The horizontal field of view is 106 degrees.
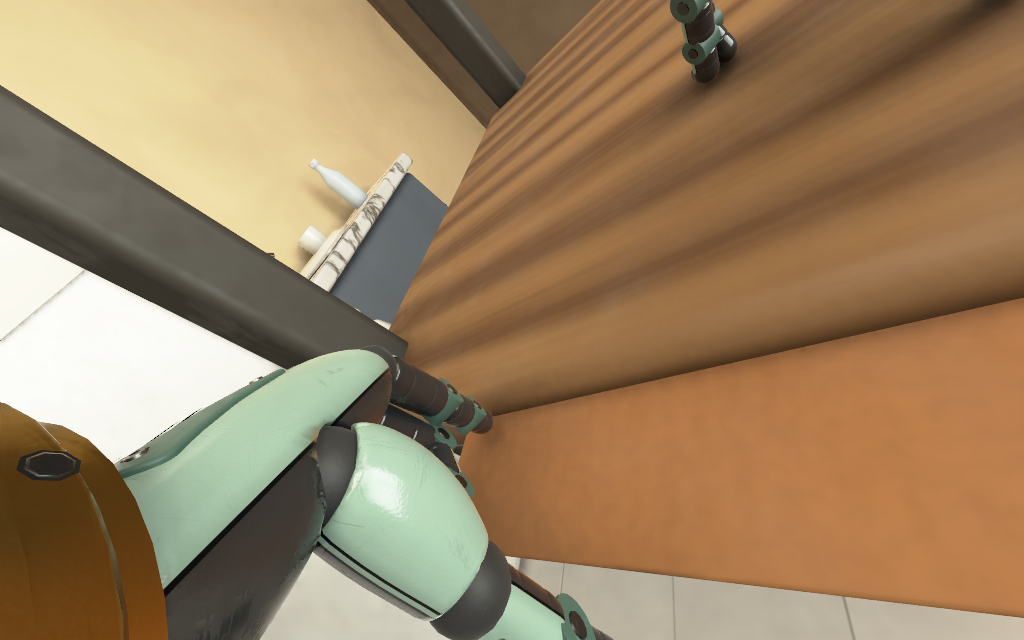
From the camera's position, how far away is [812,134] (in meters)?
0.13

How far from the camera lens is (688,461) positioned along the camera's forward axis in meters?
0.12

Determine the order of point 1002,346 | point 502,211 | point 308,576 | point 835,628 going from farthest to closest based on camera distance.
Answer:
point 308,576, point 835,628, point 502,211, point 1002,346

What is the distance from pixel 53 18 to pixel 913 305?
1828 mm

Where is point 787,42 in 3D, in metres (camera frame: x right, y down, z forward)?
(0.122, -0.123, 0.173)

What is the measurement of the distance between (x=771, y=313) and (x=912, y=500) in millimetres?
51

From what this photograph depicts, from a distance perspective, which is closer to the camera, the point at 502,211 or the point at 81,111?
the point at 502,211

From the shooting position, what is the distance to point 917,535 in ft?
0.25

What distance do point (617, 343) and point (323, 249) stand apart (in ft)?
3.88

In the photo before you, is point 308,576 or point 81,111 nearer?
point 308,576

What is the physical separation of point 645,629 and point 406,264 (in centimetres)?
116.2

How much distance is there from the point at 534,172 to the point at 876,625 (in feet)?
2.85

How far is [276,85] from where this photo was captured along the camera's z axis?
57.61 inches

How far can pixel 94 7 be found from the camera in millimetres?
1128

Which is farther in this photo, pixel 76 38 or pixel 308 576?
pixel 76 38

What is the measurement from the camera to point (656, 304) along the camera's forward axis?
141 mm

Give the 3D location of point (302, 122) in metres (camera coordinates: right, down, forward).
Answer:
(-0.799, -0.753, 1.492)

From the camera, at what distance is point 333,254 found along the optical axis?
3.655 feet

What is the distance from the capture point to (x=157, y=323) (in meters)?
0.73

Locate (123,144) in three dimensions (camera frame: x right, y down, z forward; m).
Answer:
(-1.067, -0.482, 1.074)

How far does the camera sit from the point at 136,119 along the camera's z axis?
1.11m

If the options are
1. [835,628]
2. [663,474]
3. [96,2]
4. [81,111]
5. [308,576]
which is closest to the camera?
[663,474]

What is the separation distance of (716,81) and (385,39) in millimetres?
2330
